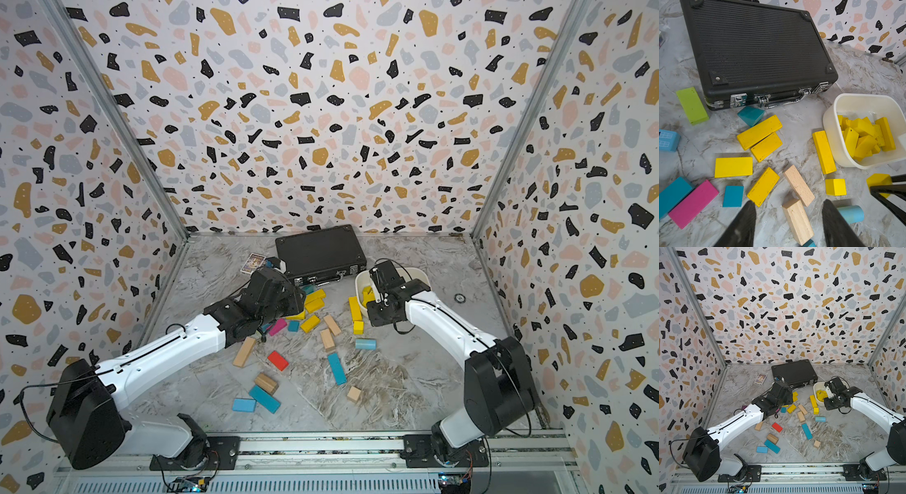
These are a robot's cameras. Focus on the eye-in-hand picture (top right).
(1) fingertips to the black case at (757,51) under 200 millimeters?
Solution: No
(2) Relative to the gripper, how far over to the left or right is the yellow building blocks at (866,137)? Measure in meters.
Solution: right: 0.178
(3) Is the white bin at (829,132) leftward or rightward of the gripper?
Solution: right
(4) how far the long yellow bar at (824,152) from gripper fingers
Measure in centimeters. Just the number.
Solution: 23.3
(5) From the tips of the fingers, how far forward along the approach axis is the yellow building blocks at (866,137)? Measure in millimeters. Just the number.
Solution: 214
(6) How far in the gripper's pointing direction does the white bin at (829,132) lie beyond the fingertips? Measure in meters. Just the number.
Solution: 0.216
